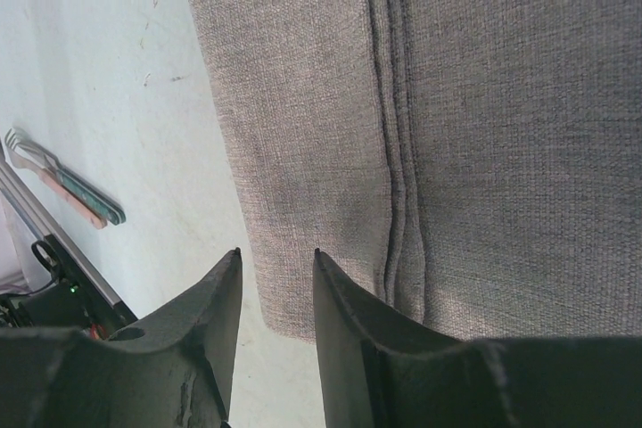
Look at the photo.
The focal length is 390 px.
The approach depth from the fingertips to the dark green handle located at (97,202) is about 13.2 cm.
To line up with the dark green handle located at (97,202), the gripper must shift left.
